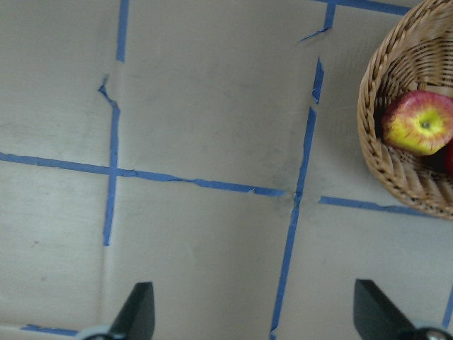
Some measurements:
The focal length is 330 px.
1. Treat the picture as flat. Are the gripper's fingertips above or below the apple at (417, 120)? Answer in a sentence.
In the picture, the gripper's fingertips are below the apple at (417, 120).
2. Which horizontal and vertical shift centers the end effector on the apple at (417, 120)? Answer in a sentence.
The sideways and vertical offset from the gripper's axis to the apple at (417, 120) is 19.4 centimeters to the right and 9.3 centimeters up.
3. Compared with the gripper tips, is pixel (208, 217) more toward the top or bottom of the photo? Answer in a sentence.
Pixel (208, 217) is nearer the top of the photo than the gripper tips.
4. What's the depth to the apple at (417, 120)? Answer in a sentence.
From the viewpoint of this photo, the apple at (417, 120) is 35.5 centimeters away.
